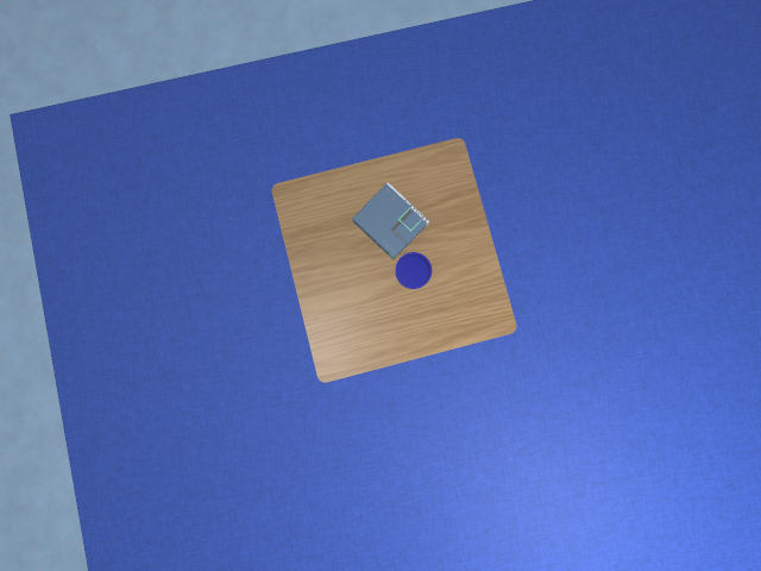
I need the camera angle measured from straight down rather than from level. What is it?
approximately 5°

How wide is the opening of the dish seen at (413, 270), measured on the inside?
approximately 0.05 m

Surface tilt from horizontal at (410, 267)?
approximately 0°

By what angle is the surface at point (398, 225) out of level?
approximately 0°

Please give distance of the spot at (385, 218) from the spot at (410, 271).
approximately 0.09 m

